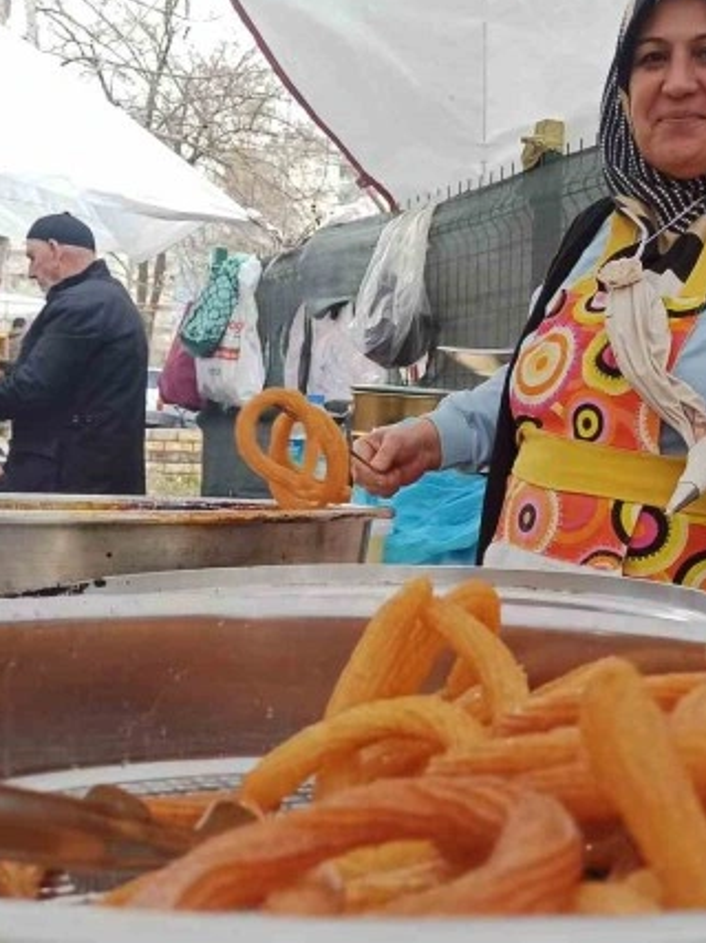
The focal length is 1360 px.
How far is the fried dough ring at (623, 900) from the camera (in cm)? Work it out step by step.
Edges: (574, 898), (660, 899)
Real size: about 2.6 cm
Size in the image = sqrt((660 - 574)^2 + (899 - 898)^2) = 86 px
Distance from the camera = focal length * real size / size in the image = 1360 * 2.6 / 86 = 41.1 cm
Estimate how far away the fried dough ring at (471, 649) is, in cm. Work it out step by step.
Edges: (437, 599), (507, 713)
Real size: about 6.7 cm
Size in the image = sqrt((507 - 437)^2 + (713 - 599)^2) = 134 px
Distance from the camera = focal length * real size / size in the image = 1360 * 6.7 / 134 = 68.0 cm
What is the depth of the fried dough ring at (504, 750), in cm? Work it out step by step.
Edges: (424, 772), (584, 748)
Real size: about 5.9 cm
Size in the image = sqrt((584 - 424)^2 + (772 - 748)^2) = 162 px
Distance from the camera = focal length * real size / size in the image = 1360 * 5.9 / 162 = 49.5 cm
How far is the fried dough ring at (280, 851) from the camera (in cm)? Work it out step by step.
Edges: (112, 897), (573, 897)
Real size: about 14.1 cm
Size in the image = 573 - 112 = 461 px
Distance from the camera = focal length * real size / size in the image = 1360 * 14.1 / 461 = 41.6 cm
